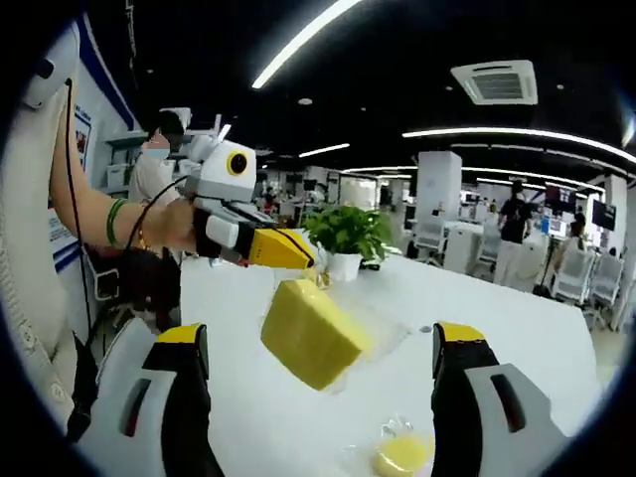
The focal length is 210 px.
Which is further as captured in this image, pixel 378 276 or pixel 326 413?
pixel 378 276

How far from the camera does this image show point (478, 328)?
0.46 metres

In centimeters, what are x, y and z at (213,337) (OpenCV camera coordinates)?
(-28.6, 27.6, 46.3)

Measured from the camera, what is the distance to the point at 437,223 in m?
3.05

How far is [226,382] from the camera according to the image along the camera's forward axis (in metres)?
0.32

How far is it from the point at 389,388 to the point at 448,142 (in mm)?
5581

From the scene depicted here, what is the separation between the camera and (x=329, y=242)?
847 mm

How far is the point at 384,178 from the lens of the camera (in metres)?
5.47

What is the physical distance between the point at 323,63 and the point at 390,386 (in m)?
2.98

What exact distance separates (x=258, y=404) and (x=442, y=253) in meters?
3.35

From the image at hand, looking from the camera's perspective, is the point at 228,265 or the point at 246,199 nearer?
the point at 246,199

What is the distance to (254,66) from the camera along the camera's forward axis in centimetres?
199.3

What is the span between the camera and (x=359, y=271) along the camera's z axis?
995 millimetres

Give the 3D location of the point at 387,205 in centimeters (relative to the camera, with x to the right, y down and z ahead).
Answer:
(184.0, -81.4, 548.6)

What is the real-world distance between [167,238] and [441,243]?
337.5cm

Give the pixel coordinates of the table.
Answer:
(517,328)

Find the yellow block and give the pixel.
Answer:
[311, 334]

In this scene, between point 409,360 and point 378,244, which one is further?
point 378,244

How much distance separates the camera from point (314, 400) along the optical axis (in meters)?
0.30
